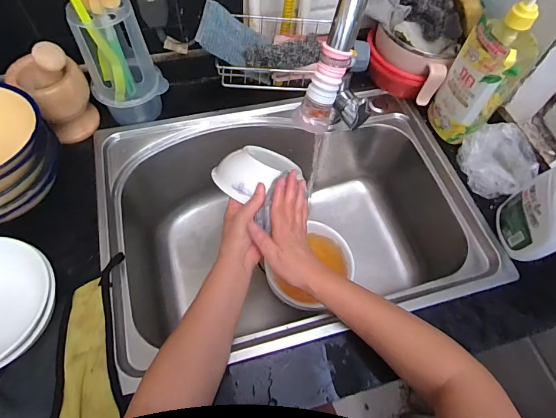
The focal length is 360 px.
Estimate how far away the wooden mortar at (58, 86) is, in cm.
55.3
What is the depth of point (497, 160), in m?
0.571
